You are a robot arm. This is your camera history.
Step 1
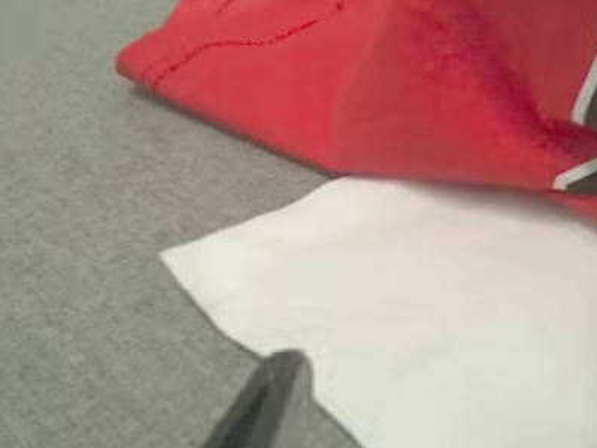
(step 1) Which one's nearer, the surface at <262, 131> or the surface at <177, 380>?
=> surface at <177, 380>
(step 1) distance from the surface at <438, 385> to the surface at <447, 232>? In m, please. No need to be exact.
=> 0.05
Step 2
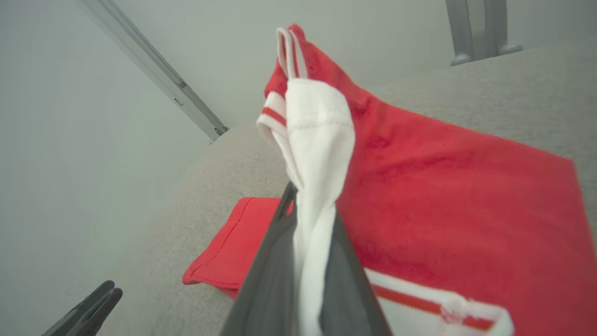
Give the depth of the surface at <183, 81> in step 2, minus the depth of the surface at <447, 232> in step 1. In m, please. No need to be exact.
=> 0.80
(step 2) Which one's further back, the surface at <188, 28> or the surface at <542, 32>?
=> surface at <188, 28>
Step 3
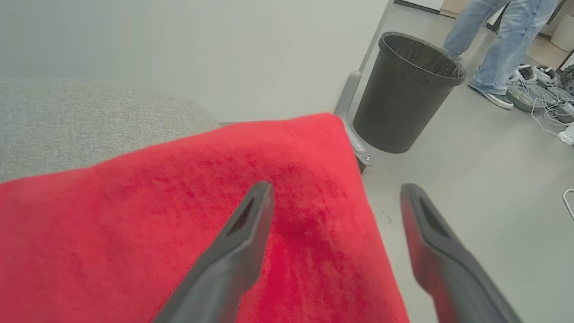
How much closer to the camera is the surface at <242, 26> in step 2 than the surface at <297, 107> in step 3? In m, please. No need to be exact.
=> 0.24
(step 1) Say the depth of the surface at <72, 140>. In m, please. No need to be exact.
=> 0.26
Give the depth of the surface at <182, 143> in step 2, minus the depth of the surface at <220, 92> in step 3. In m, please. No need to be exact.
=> 0.17
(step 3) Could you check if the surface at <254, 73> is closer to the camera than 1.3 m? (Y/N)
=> Y
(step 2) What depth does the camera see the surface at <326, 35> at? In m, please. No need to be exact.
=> 0.59
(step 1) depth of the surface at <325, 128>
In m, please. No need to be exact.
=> 0.22
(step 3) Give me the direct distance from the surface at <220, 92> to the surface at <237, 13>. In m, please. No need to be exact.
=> 0.18
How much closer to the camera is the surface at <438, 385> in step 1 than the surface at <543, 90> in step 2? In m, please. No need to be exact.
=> 0.05
